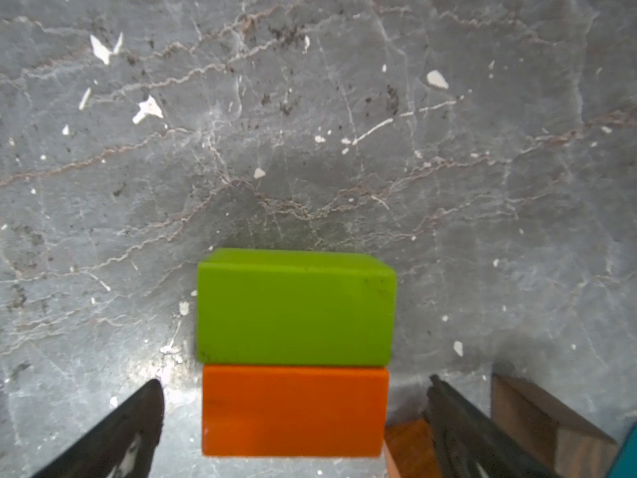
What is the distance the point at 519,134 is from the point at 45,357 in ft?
0.692

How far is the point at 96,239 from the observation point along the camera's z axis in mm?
99

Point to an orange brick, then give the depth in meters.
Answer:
(294, 409), 0.084 meters

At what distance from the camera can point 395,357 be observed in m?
0.119

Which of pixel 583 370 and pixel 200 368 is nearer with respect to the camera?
pixel 200 368

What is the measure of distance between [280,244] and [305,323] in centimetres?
3.5

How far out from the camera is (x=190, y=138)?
9.9 cm

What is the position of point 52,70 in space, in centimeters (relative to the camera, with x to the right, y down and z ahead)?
(-9.7, -5.7, 9.1)

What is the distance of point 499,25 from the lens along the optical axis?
0.358 feet

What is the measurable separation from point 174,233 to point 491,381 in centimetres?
15.0

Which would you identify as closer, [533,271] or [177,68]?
[177,68]

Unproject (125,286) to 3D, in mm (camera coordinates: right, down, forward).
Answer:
(-77, 18, 102)

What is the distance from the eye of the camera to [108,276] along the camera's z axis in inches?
3.96

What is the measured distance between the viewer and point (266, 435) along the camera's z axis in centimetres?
8.4

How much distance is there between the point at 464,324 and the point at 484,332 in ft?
0.034

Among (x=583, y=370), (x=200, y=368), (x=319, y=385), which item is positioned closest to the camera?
(x=319, y=385)

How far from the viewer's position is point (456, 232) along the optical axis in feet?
0.382

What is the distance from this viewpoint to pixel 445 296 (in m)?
0.119
